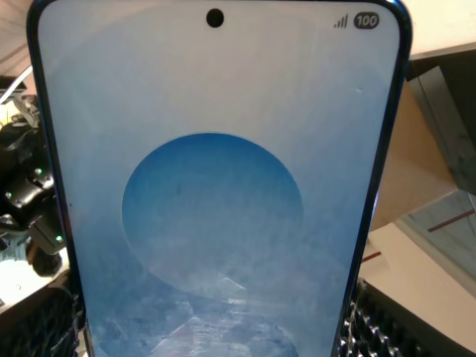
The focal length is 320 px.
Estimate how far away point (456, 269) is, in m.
2.578
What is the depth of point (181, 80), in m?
0.067
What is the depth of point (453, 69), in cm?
77.4
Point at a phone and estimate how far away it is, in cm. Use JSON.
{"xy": [218, 100], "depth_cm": 6.8}
